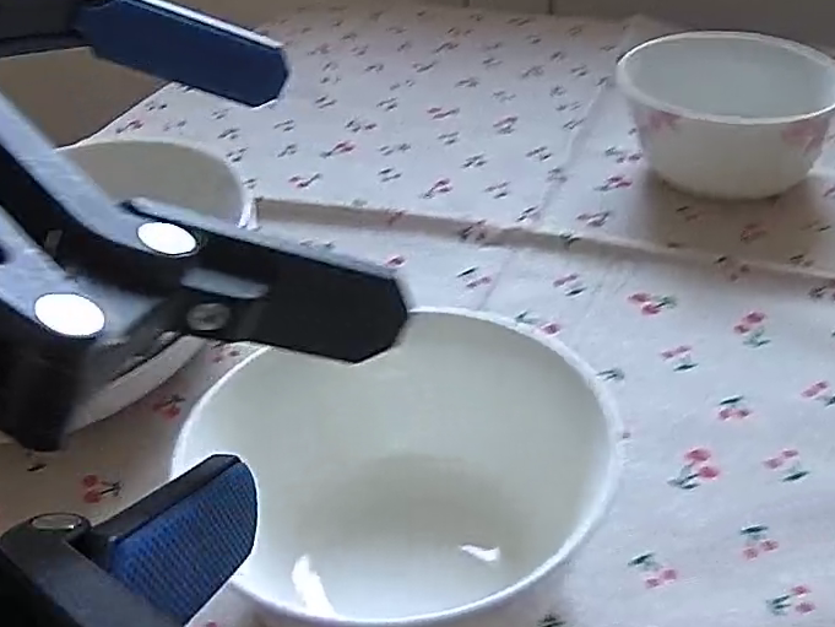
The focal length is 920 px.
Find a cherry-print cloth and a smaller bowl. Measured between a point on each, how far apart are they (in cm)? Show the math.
Cherry-print cloth: at (770, 350), depth ≈ 33.4 cm
Smaller bowl: at (709, 79), depth ≈ 47.0 cm
Offset across the image ≈ 12.8 cm
Depth offset = 47.0 − 33.4 = 13.6 cm
Straight-line distance = √(offset across the image² + depth offset²) = √(12.8² + 13.6²) = 18.7 cm
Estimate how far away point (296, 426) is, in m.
0.273
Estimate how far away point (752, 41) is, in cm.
46.3
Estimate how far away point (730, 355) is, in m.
0.333
